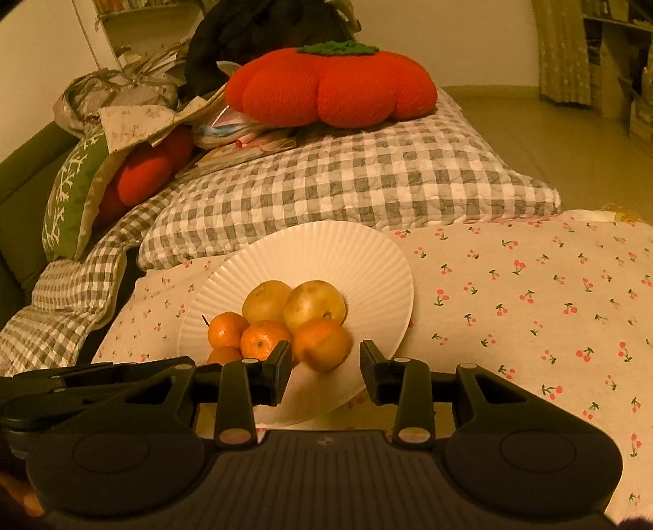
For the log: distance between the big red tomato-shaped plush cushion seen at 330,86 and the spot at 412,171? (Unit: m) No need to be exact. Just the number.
0.17
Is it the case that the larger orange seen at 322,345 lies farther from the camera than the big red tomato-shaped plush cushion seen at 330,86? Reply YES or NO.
NO
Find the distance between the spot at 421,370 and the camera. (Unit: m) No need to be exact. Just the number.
0.09
